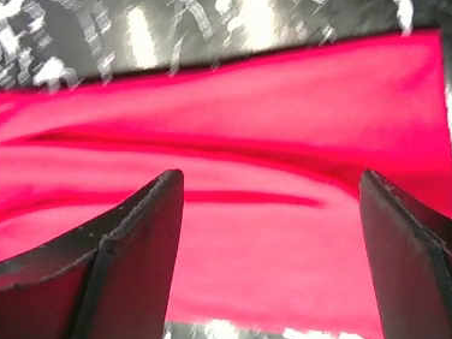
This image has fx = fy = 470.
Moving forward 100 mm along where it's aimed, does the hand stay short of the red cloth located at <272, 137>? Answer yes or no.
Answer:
No.
